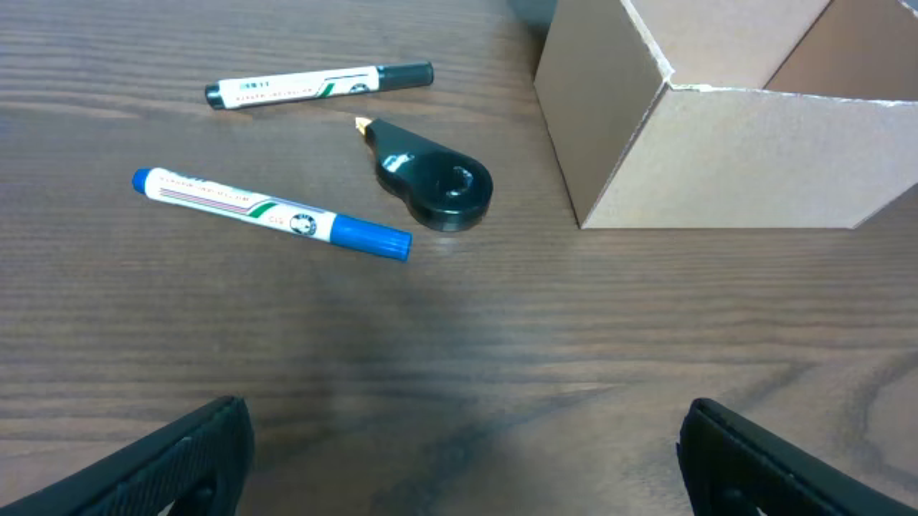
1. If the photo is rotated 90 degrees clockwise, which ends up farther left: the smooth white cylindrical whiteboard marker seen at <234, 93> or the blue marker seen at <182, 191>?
the blue marker
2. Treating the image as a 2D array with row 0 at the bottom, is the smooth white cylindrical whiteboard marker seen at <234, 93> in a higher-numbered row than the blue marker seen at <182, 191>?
yes
